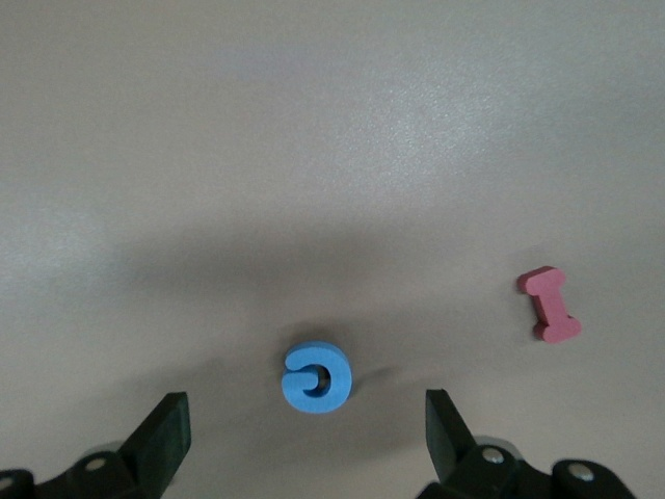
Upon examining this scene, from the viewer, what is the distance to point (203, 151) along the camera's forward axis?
17.1cm

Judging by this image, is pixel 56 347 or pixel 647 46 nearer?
pixel 647 46

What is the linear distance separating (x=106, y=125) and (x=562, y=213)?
0.198 meters

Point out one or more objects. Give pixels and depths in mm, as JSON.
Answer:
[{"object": "round blue letter", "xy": [317, 377], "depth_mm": 179}]

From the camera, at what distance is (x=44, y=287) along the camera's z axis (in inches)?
7.14

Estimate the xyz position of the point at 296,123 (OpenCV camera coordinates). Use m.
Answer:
(-0.016, -0.054, 0.168)

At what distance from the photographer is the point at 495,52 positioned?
0.162 metres

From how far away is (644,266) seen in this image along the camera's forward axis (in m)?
0.172

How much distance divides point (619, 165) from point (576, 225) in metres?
0.030

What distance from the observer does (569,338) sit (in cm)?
17.2

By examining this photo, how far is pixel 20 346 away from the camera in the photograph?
0.609 feet

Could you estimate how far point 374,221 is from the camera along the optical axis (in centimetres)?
17.3

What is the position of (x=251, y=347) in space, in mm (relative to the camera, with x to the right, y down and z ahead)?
(-38, 44, 182)

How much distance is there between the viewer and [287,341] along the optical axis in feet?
0.595

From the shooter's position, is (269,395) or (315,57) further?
(269,395)

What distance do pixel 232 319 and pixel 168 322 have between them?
29 mm

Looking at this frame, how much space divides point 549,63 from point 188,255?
17.1 centimetres
